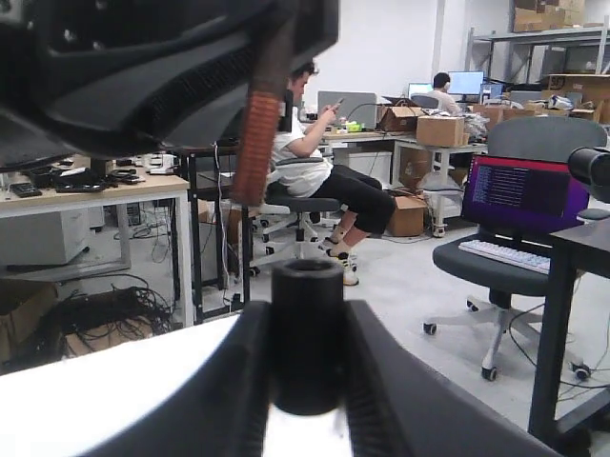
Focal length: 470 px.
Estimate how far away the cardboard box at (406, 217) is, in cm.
336.2
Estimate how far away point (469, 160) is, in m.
3.61
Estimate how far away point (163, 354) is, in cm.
68.8
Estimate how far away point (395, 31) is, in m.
5.06
